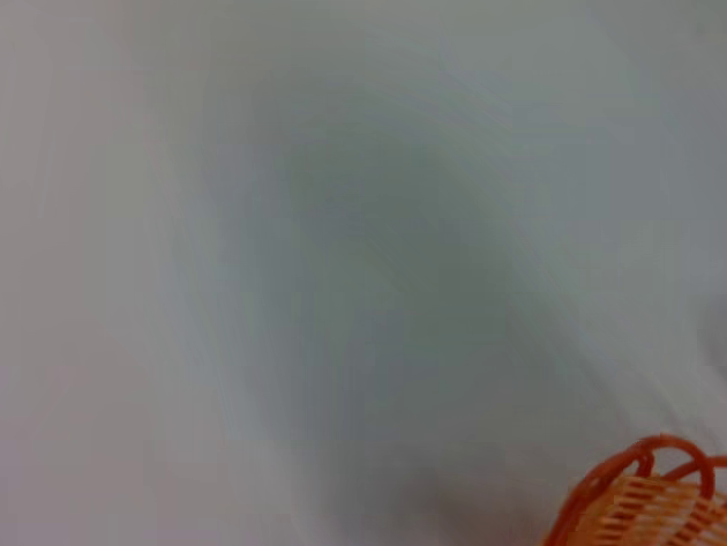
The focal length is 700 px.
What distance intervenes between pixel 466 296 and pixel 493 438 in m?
0.06

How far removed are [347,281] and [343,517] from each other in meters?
0.09

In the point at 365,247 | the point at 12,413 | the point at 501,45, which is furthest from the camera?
the point at 501,45

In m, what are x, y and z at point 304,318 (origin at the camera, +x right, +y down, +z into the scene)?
(-0.023, 0.018, 0.274)

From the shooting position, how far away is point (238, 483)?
0.24 m

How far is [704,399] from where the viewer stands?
1.000ft

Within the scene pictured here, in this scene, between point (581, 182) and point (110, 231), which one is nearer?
point (110, 231)

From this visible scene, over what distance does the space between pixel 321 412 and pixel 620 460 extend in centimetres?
12.1

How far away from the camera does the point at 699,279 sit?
333 millimetres

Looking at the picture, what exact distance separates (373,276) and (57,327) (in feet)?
0.40

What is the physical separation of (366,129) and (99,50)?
119mm

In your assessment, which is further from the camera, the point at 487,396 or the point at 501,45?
the point at 501,45

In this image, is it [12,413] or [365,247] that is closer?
[12,413]

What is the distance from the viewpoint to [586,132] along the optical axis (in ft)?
1.17

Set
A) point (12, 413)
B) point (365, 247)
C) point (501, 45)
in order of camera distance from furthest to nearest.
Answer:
point (501, 45) → point (365, 247) → point (12, 413)

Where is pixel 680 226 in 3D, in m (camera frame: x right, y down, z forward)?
(0.153, -0.022, 0.344)

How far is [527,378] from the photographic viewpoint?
28.7 cm

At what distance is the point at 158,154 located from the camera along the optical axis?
28.9 cm

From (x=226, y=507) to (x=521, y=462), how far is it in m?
0.11

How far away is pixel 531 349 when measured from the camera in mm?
293

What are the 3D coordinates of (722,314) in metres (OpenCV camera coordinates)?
(0.165, 0.019, 0.328)

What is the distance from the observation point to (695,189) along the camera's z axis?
1.174 feet

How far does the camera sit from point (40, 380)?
9.51 inches
